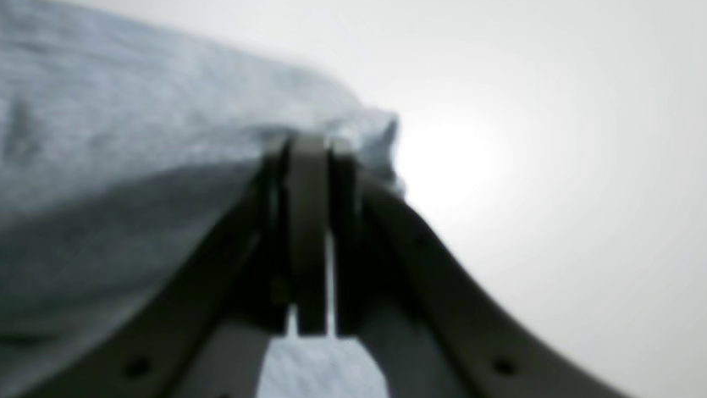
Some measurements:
**Depth-wise, which is further back, the surface at (687, 66) or the surface at (433, 279)?**
the surface at (687, 66)

**From this vantage point, how far off is the surface at (312, 24)?**
201 mm

**Measure how much further back the surface at (682, 251) is relative to the surface at (107, 53).**
173 mm

**Along the optical axis, what's the offset from the surface at (196, 379) to the surface at (646, 276)?**
241 mm

**I need the actual distance from the surface at (687, 66) to the surface at (433, 279), not the on-screen one.**
366 mm

